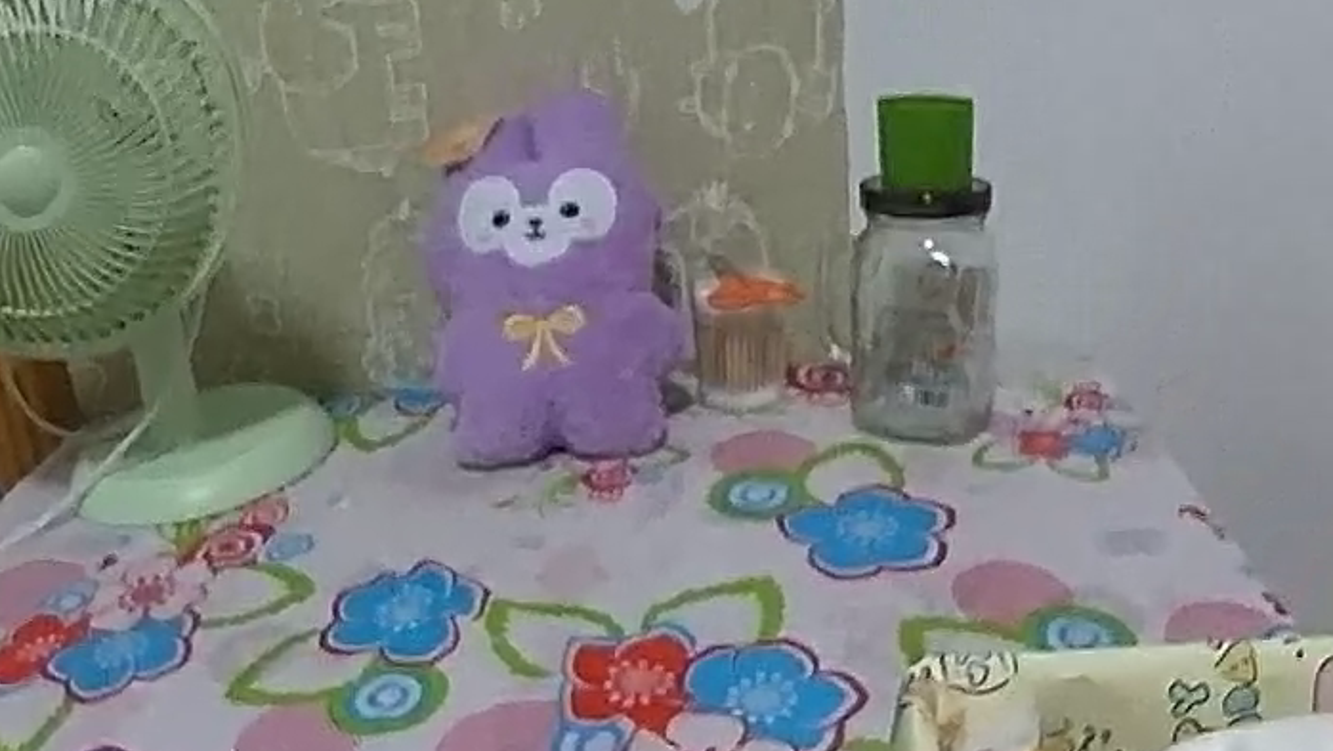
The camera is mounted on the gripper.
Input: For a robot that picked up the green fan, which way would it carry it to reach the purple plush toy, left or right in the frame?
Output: right
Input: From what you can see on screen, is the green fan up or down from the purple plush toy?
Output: up
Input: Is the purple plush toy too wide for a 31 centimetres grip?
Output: Nope
